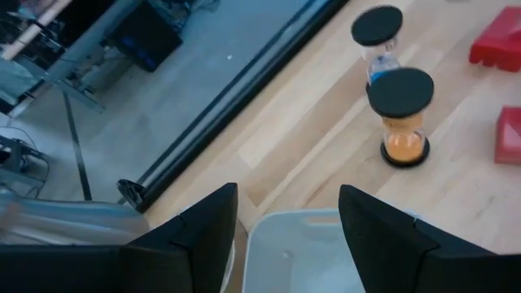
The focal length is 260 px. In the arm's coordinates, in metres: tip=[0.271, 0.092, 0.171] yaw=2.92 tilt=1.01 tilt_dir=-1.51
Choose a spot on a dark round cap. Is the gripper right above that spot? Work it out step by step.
Dark round cap: pixel (377, 25)
Going straight down, the gripper lands at: (354, 269)
Error right in the image ≈ 0.075 m
Error up in the image ≈ 0.191 m
Image right, in the arm's axes = (cos(yaw), sin(yaw)) = (cos(2.92), sin(2.92)) = (-0.976, 0.220)
Image up, in the arm's axes = (-sin(yaw), cos(yaw)) = (-0.220, -0.976)
Move = error right × image right + error up × image up = 0.075 × (-0.976, 0.220) + 0.191 × (-0.220, -0.976) = (-0.115, -0.170) m
Target = tip + move = (0.271, 0.092) + (-0.115, -0.170) = (0.156, -0.078) m
Length of the move = √((-0.115)² + (-0.170)²) = 0.205 m
Lined up (within 0.02 m)? 0.205 ≥ 0.02, so no
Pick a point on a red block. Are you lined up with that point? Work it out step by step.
Red block: pixel (496, 47)
Going straight down, the gripper lands at: (354, 269)
Error right in the image ≈ 0.179 m
Error up in the image ≈ 0.183 m
Image right, in the arm's axes = (cos(yaw), sin(yaw)) = (cos(2.92), sin(2.92)) = (-0.976, 0.220)
Image up, in the arm's axes = (-sin(yaw), cos(yaw)) = (-0.220, -0.976)
Move = error right × image right + error up × image up = 0.179 × (-0.976, 0.220) + 0.183 × (-0.220, -0.976) = (-0.215, -0.139) m
Target = tip + move = (0.271, 0.092) + (-0.215, -0.139) = (0.056, -0.047) m
Length of the move = √((-0.215)² + (-0.139)²) = 0.256 m
Lined up (within 0.02 m)? 0.256 ≥ 0.02, so no
